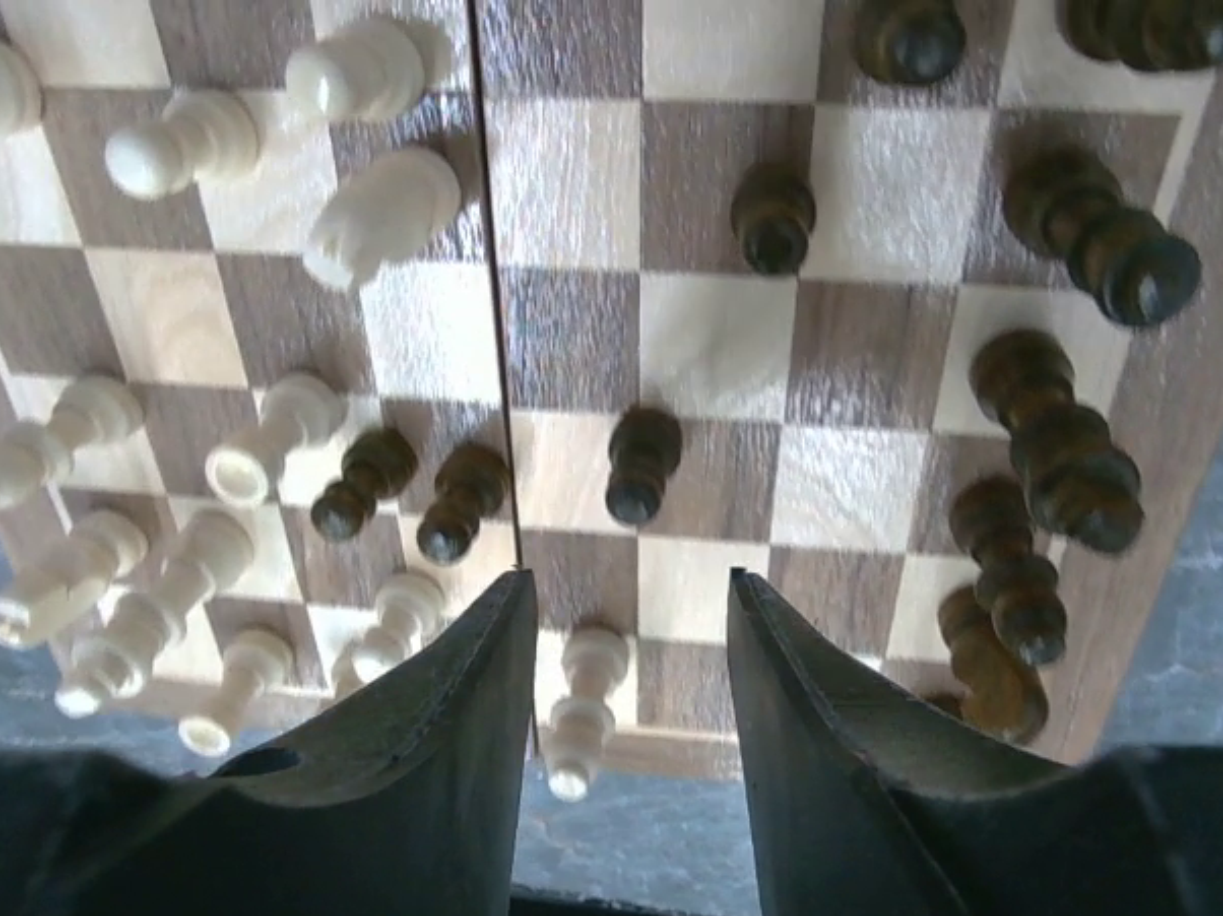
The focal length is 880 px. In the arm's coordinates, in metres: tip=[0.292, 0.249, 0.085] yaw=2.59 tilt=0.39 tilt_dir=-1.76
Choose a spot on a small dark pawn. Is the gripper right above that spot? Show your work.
Small dark pawn: at (476, 468)
Going straight down, the gripper lands at: (646, 529)
Error right in the image ≈ -0.040 m
Error up in the image ≈ 0.000 m
Image right, in the arm's axes = (cos(yaw), sin(yaw)) = (cos(2.59), sin(2.59)) = (-0.852, 0.524)
Image up, in the arm's axes = (-sin(yaw), cos(yaw)) = (-0.524, -0.852)
Move = error right × image right + error up × image up = -0.040 × (-0.852, 0.524) + 0.000 × (-0.524, -0.852) = (0.034, -0.021) m
Target = tip + move = (0.292, 0.249) + (0.034, -0.021) = (0.326, 0.228) m
Distance to move = √(0.034² + (-0.021)²) = 0.040 m
Lined up (within 0.02 m)? 0.040 ≥ 0.02, so no
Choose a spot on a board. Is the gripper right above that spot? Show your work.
Board: at (606, 106)
Going straight down, the gripper lands at: (646, 529)
Error right in the image ≈ -0.009 m
Error up in the image ≈ 0.072 m
Image right, in the arm's axes = (cos(yaw), sin(yaw)) = (cos(2.59), sin(2.59)) = (-0.852, 0.524)
Image up, in the arm's axes = (-sin(yaw), cos(yaw)) = (-0.524, -0.852)
Move = error right × image right + error up × image up = -0.009 × (-0.852, 0.524) + 0.072 × (-0.524, -0.852) = (-0.030, -0.066) m
Target = tip + move = (0.292, 0.249) + (-0.030, -0.066) = (0.262, 0.183) m
Distance to move = √((-0.030)² + (-0.066)²) = 0.072 m
Lined up (within 0.02 m)? 0.072 ≥ 0.02, so no
